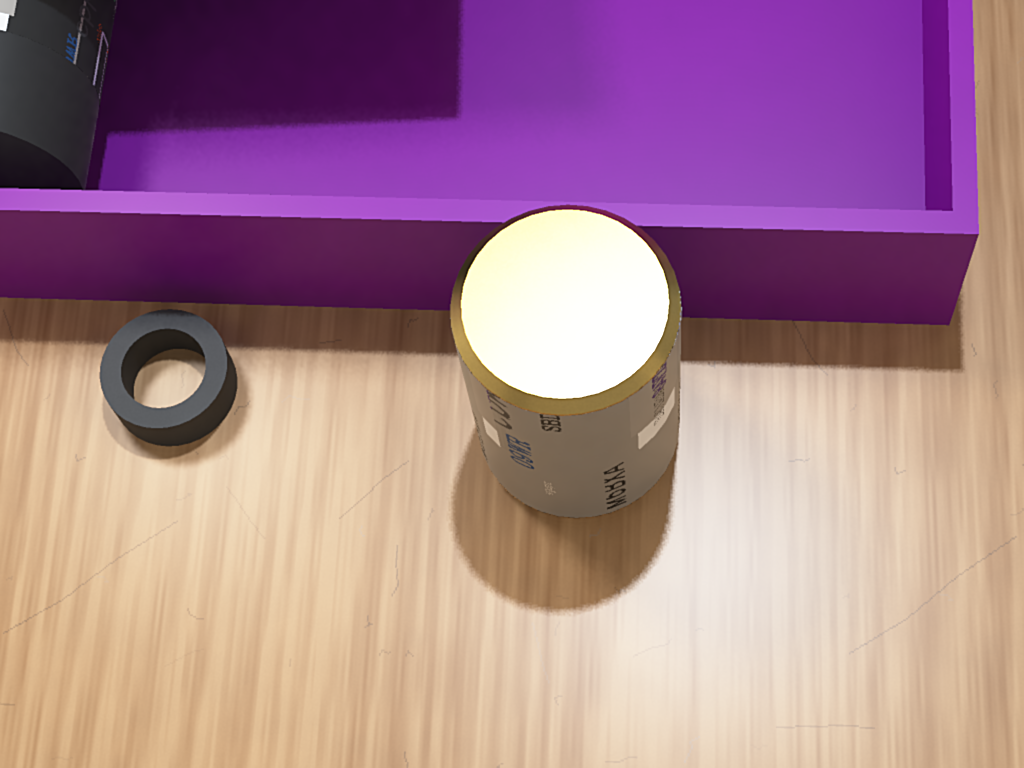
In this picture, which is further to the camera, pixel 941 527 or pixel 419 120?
pixel 419 120

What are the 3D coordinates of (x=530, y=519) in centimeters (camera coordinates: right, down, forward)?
(0.7, 4.9, 70.6)

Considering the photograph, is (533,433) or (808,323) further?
(808,323)

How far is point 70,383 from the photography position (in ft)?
2.431

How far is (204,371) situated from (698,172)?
0.205 metres

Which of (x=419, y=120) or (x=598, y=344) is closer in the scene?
(x=598, y=344)

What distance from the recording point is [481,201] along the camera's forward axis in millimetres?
673

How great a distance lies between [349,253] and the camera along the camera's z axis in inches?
27.57

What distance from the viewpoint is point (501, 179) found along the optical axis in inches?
29.82

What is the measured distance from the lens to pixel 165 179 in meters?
0.769

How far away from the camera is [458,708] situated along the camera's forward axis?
0.681m

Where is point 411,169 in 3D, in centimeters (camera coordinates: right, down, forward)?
(-4.0, -8.4, 76.2)

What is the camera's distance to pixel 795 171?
0.749 m

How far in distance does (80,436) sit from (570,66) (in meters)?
0.241

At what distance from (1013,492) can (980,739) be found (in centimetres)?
9.1

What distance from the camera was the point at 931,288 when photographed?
695 mm

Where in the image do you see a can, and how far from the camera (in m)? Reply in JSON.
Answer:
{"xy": [571, 358], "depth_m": 0.610}

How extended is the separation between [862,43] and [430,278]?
202mm
